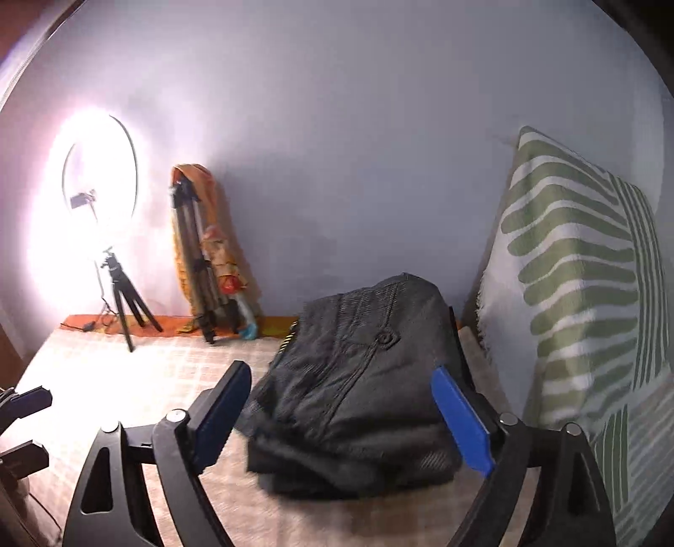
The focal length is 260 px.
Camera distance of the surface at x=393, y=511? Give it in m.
About 0.210 m.

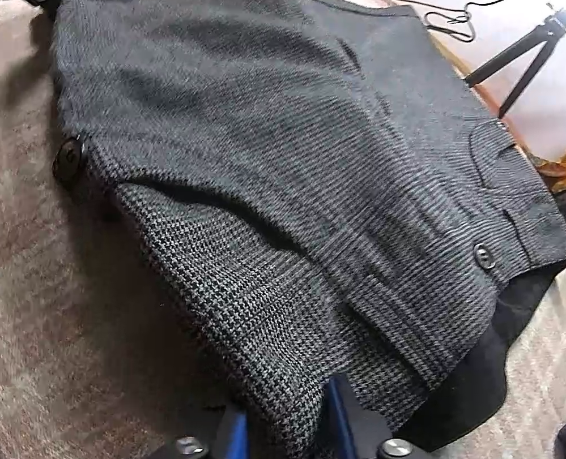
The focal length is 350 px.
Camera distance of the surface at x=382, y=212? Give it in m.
About 0.168 m.

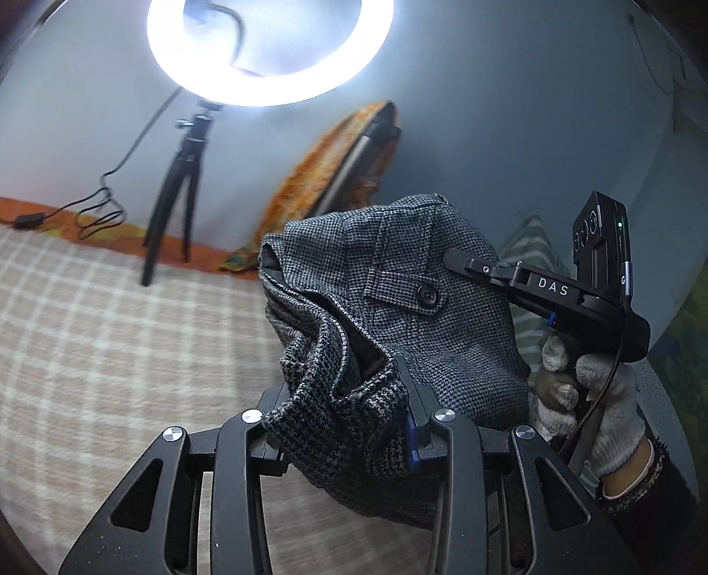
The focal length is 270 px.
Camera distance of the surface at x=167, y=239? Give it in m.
About 0.349 m.

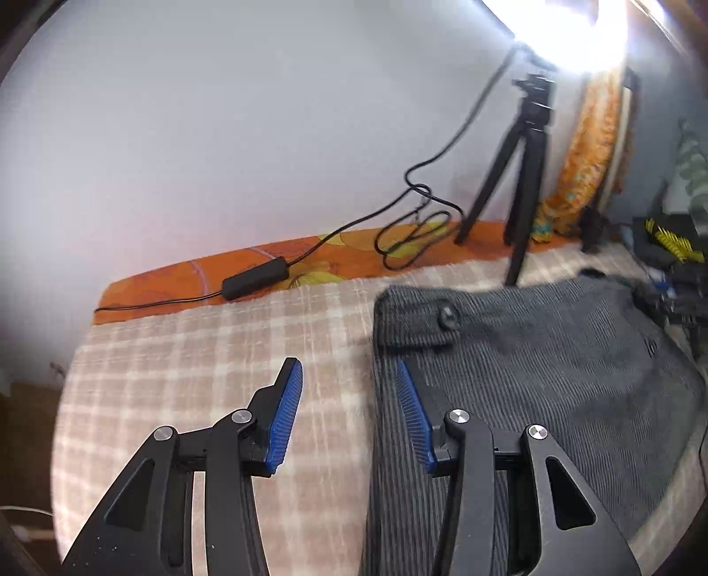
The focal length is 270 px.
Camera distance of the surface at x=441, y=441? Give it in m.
About 0.068 m.

